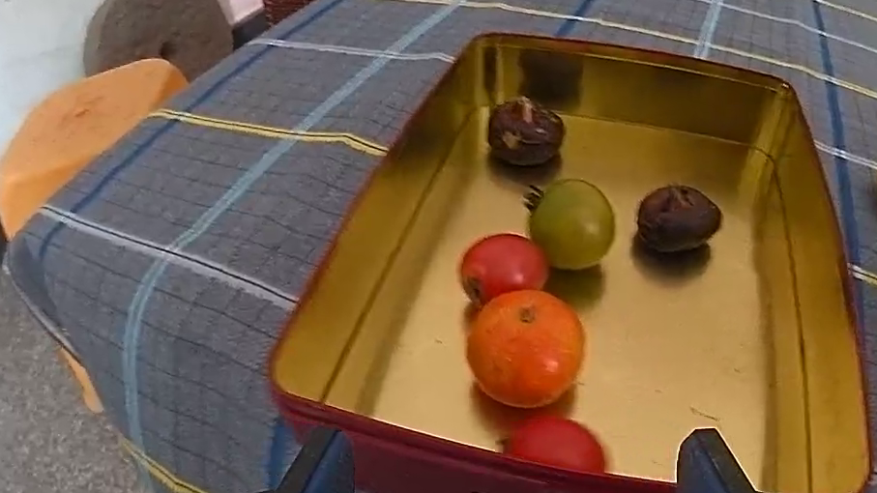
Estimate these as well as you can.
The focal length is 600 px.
Using clock directions with 12 straight ahead, is the dark brown wrinkled fruit near (680, 220) nearer 9 o'clock or 3 o'clock for someone behind the camera facing the same way? 3 o'clock
Someone directly behind the camera, looking where it looks, wants to face the dark brown wrinkled fruit near (680, 220). Should they turn right or left? right
